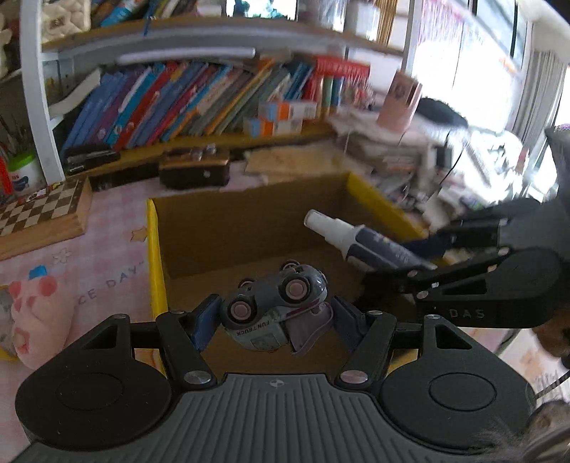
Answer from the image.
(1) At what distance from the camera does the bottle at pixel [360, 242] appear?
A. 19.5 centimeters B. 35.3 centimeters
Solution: A.
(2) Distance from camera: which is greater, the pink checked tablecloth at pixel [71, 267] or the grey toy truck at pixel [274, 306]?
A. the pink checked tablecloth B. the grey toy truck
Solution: A.
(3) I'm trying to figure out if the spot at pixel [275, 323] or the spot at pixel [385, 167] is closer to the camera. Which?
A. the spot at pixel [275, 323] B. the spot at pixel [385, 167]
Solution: A.
